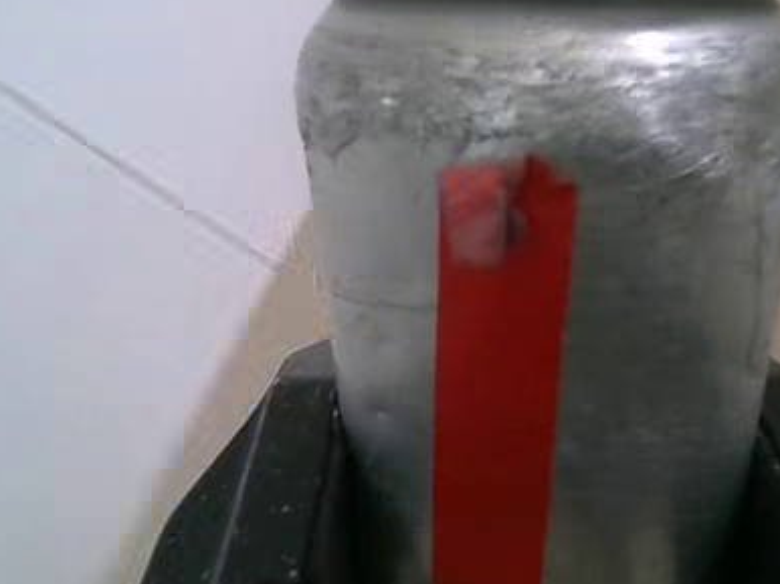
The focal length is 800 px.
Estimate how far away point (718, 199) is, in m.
0.058
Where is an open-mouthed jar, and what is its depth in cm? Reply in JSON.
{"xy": [552, 267], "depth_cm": 5.8}
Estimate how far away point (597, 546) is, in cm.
6.6
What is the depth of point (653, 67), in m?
0.056
